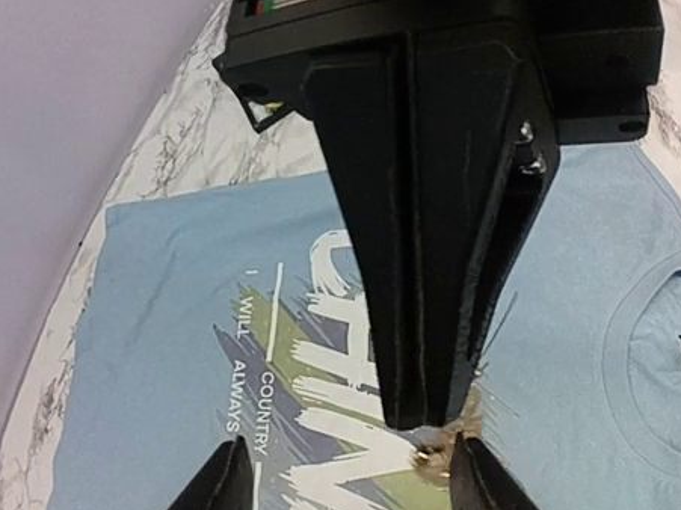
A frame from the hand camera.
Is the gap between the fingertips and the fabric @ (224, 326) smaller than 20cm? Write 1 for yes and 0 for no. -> 0
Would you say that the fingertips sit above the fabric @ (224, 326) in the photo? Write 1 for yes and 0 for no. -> 0
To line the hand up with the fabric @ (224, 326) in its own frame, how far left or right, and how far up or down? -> left 11.9cm, down 22.0cm
